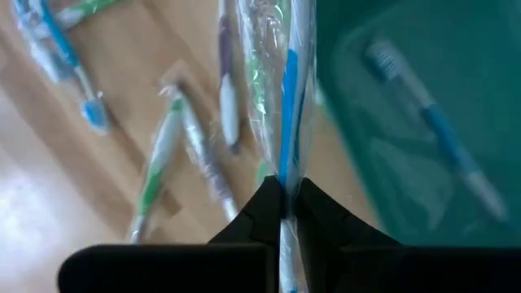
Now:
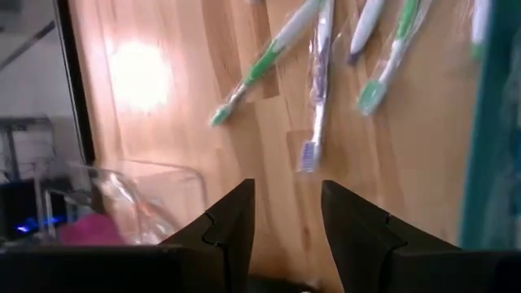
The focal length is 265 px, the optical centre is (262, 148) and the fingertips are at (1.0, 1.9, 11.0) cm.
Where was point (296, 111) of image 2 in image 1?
[207, 216]
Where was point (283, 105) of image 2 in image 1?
[191, 215]
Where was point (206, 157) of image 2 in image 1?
out of view
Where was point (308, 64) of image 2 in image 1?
[195, 169]
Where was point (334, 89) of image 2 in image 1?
[232, 181]
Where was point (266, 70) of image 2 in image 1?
[157, 190]
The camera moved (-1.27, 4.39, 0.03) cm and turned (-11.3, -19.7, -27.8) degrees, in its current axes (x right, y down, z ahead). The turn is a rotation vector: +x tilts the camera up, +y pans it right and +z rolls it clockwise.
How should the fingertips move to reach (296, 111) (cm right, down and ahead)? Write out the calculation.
In image 1: (207, 216)
Lens distortion: small
With the camera's turn undone = (207, 216) rotated by (11.3, 19.7, 27.8) degrees = (284, 152)
Shift in y = 152 - 111 = 41 px
Pixels from centre = 152 - 148 = 4 px
Depth = (focal length * move down - pixels from centre * move ahead) / shift = (265 * 4.39 - 4 * 0.03) / 41 = (1163.35 - 0.12) / 41 = 1163.23 / 41 = 28.4 cm
Right of the camera = (x - centre x) * depth / focal length = (296 - 262) * 28.4 / 265 = 3.6 cm
Down from the camera = (y - centre y) * depth / focal length = (111 - 148) * 28.4 / 265 = -4.0 cm
From the fingertips = (right, down, depth) - fingertips = (3.6, -4.0, 28.4) - (1.0, 1.9, 11.0) = (2.6, -5.9, 17.4) cm
Would closing now pinch that exact spot? no
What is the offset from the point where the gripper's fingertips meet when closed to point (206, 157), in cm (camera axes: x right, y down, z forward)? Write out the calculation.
In image 1: out of view, so can't triangulate
Estimated depth: about 34.9 cm
Right of the camera = (x - centre x) * depth / focal length = (206 - 262) * 34.9 / 265 = -7.4 cm
Down from the camera = (y - centre y) * depth / focal length = (157 - 148) * 34.9 / 265 = 1.2 cm
From the fingertips = (right, down, depth) - fingertips = (-7.4, 1.2, 34.9) - (1.0, 1.9, 11.0) = (-8.4, -0.7, 23.9) cm
Would closing now pinch that exact spot? no
